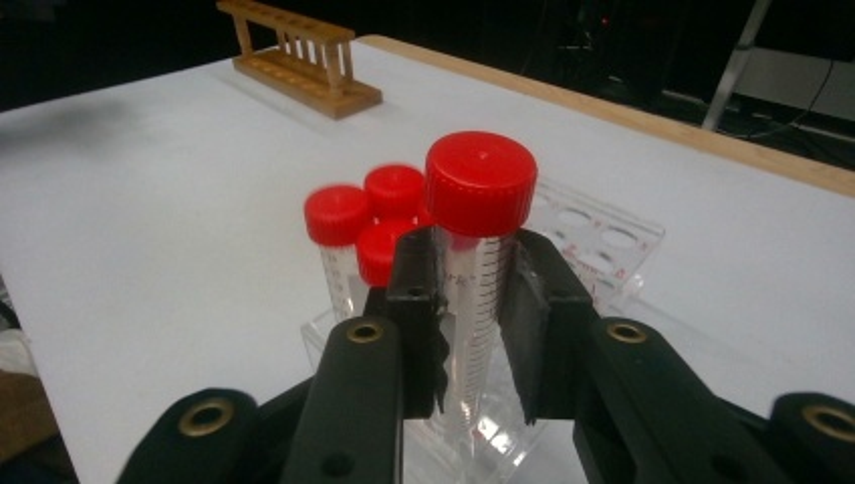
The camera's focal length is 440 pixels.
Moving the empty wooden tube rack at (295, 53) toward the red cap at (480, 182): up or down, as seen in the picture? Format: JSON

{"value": "down"}

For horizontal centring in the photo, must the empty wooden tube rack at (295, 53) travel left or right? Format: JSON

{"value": "right"}

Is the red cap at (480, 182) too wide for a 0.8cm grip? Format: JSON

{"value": true}

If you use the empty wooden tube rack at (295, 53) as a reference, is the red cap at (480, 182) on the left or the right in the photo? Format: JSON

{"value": "right"}

